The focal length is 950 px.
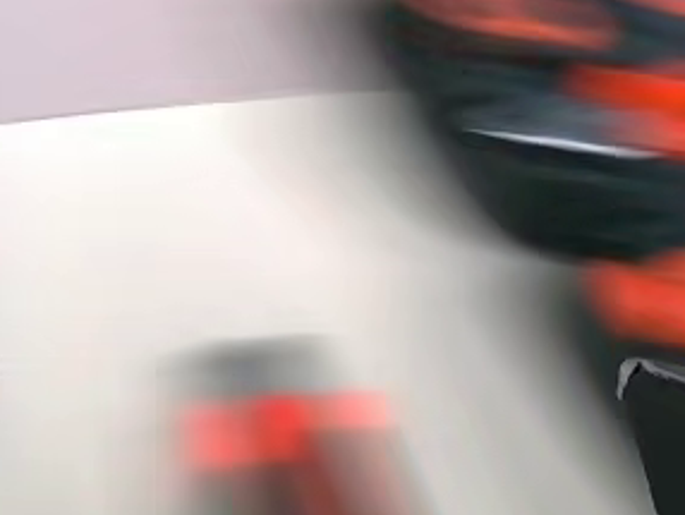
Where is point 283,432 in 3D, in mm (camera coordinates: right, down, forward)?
(-12, 35, 185)

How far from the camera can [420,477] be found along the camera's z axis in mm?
189

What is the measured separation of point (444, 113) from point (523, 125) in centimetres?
2.1

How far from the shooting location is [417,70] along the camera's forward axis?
281 mm

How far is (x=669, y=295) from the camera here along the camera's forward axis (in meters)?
0.232

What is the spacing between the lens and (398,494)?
0.184m

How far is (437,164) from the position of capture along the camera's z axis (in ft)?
0.876

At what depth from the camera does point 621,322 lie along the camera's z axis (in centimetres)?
23.1

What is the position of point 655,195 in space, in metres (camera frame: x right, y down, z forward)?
(0.081, -0.016, 0.259)

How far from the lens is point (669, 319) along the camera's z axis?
0.745 feet

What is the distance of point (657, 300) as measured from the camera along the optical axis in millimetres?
231

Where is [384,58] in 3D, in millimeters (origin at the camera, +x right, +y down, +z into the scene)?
(12, -59, 293)

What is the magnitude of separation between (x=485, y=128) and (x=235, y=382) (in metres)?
0.106

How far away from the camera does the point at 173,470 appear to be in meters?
0.171
